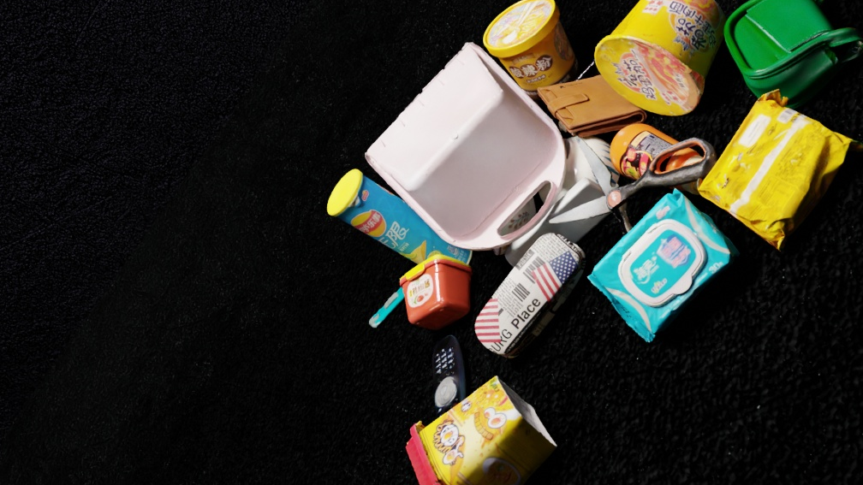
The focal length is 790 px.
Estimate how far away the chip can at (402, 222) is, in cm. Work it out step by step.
Edges: (341, 177), (468, 264)
Actual size across the line of sight ≈ 21.8 cm
Size in the image = √((468 - 341)² + (264 - 177)²) = 154 px
Distance = focal length · actual size / size in the image = 790 · 21.8 / 154 = 111.8 cm
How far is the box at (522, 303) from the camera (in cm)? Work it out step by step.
Edges: (571, 241), (489, 351)
Actual size across the line of sight ≈ 16.2 cm
Size in the image = √((571 - 489)² + (351 - 241)²) = 137 px
Distance = focal length · actual size / size in the image = 790 · 16.2 / 137 = 93.4 cm
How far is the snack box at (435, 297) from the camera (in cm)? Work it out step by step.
Edges: (435, 256), (435, 330)
Actual size across the line of sight ≈ 10.3 cm
Size in the image = 330 - 256 = 74 px
Distance = focal length · actual size / size in the image = 790 · 10.3 / 74 = 110.0 cm
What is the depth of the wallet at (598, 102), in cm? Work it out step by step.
Edges: (538, 89), (645, 117)
Actual size across the line of sight ≈ 14.7 cm
Size in the image = √((645 - 538)² + (117 - 89)²) = 111 px
Distance = focal length · actual size / size in the image = 790 · 14.7 / 111 = 104.6 cm
